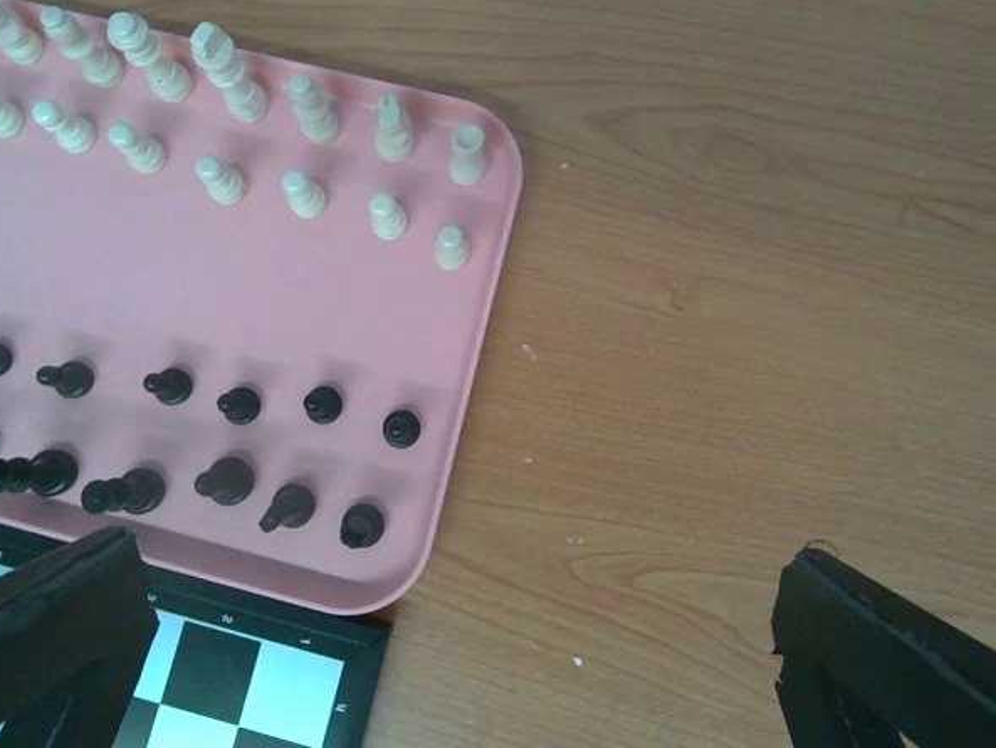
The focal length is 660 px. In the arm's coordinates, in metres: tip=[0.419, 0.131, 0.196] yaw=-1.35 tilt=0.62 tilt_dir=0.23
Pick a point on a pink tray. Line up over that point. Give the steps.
Pink tray: at (64, 256)
Spot straight below the gripper: (470, 499)
Error right in the image: about -0.181 m
Error up in the image: about 0.103 m
Image right, in the arm's axes = (cos(yaw), sin(yaw)) = (cos(-1.35), sin(-1.35)) = (0.219, -0.976)
Image up, in the arm's axes = (-sin(yaw), cos(yaw)) = (0.976, 0.219)
Move = error right * image right + error up * image up = -0.181 * (0.219, -0.976) + 0.103 * (0.976, 0.219) = (0.061, 0.199) m
New position = tip + move = (0.419, 0.131) + (0.061, 0.199) = (0.480, 0.330) m
Distance to move = sqrt(0.061^2 + 0.199^2) = 0.208 m
Lined up to begin with (within 0.02 m)? 0.208 >= 0.02, so no
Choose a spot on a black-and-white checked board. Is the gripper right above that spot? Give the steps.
Black-and-white checked board: at (247, 671)
Spot straight below the gripper: (470, 499)
Error right in the image: about -0.085 m
Error up in the image: about -0.065 m
Image right, in the arm's axes = (cos(yaw), sin(yaw)) = (cos(-1.35), sin(-1.35)) = (0.219, -0.976)
Image up, in the arm's axes = (-sin(yaw), cos(yaw)) = (0.976, 0.219)
Move = error right * image right + error up * image up = -0.085 * (0.219, -0.976) + (-0.065) * (0.976, 0.219) = (-0.082, 0.069) m
New position = tip + move = (0.419, 0.131) + (-0.082, 0.069) = (0.337, 0.200) m
Distance to move = sqrt((-0.082)^2 + 0.069^2) = 0.107 m
Lined up (within 0.02 m)? 0.107 >= 0.02, so no
